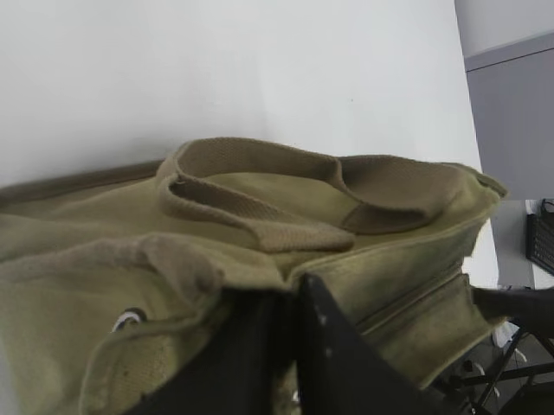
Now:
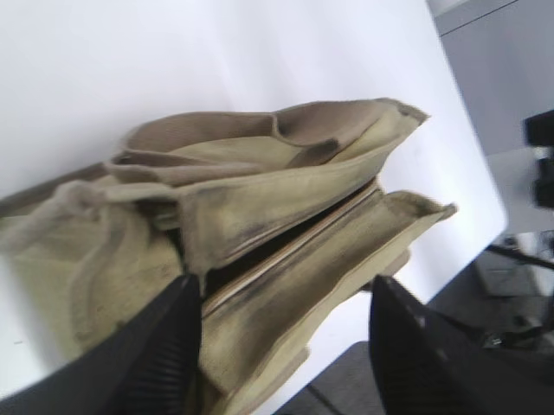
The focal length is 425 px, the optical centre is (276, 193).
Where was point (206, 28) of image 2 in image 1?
[243, 39]
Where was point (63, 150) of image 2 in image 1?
[70, 158]
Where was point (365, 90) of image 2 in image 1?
[392, 125]
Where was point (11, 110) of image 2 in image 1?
[16, 104]
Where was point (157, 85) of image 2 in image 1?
[183, 94]
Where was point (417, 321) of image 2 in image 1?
on the gripper
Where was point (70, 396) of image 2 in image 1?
on the gripper
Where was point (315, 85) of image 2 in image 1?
[345, 114]
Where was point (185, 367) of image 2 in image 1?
on the gripper
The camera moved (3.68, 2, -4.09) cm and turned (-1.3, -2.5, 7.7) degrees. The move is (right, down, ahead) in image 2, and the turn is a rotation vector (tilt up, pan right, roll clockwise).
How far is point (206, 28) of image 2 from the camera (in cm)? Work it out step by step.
Same point in image 1: (243, 39)
Lens distortion: small
Without the rotation = (243, 39) rotated by (1.3, 2.5, -7.7) degrees = (240, 33)
Disparity in x = 240 - 206 = 34 px
Pixels from centre = 240 - 276 = -36 px
Depth = (focal length × move right - pixels from centre × move ahead) / disparity = (425 × 3.68 - (-36) × (-4.09)) / 34 = (1564 - 147.24) / 34 = 1416.76 / 34 = 41.7 cm
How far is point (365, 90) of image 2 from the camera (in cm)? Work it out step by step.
Same point in image 1: (392, 125)
Lens distortion: small
Without the rotation = (392, 125) rotated by (1.3, 2.5, -7.7) degrees = (402, 98)
Disparity in x = 402 - 365 = 37 px
Pixels from centre = 402 - 276 = 126 px
Depth = (focal length × move right - pixels from centre × move ahead) / disparity = (425 × 3.68 - 126 × (-4.09)) / 37 = (1564 - (-515.34)) / 37 = 2079.34 / 37 = 56.2 cm
